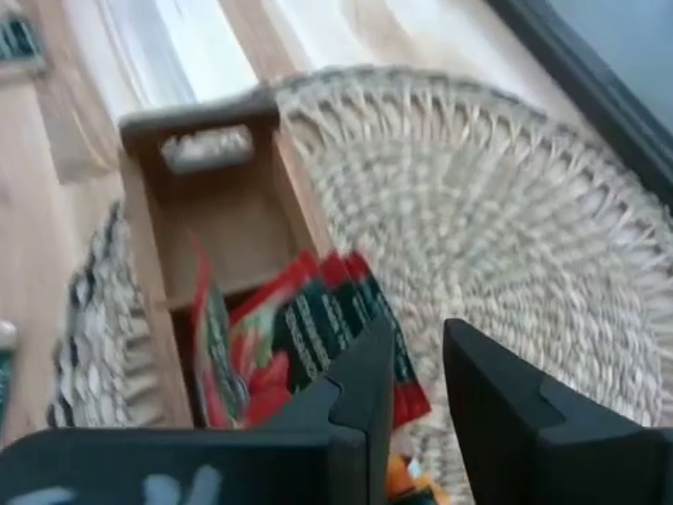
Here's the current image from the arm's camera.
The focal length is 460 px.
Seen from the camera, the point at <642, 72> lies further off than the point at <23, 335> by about 1498 millimeters.
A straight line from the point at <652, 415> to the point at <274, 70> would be 316 millimeters long.
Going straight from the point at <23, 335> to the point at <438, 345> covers 198 millimeters.
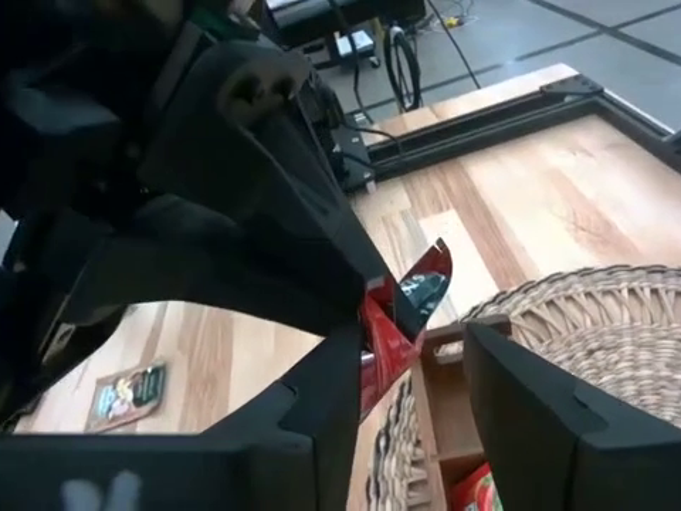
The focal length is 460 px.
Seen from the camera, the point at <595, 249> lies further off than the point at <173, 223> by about 299 millimeters.
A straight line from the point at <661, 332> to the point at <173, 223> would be 359 millimeters long.
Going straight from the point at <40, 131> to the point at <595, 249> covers 436 millimeters.
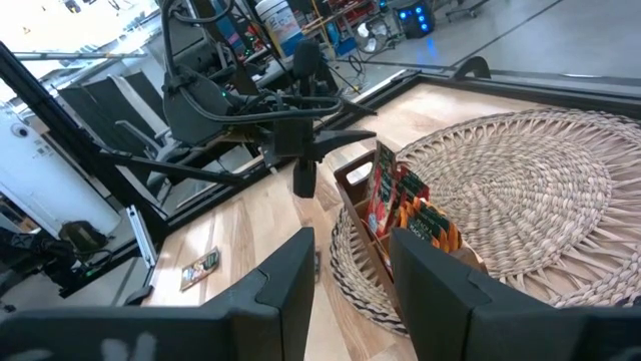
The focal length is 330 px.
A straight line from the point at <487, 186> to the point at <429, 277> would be 351 millimeters long.
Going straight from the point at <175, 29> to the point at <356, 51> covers 5128 millimeters.
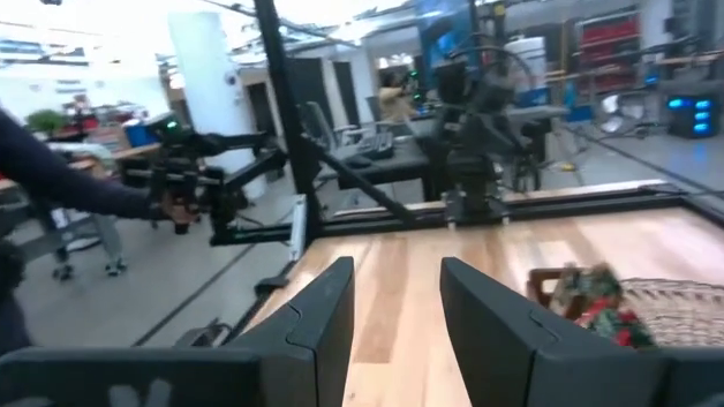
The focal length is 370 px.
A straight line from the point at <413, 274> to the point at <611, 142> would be 4743 millimeters long.
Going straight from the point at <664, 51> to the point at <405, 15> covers 3118 millimeters.
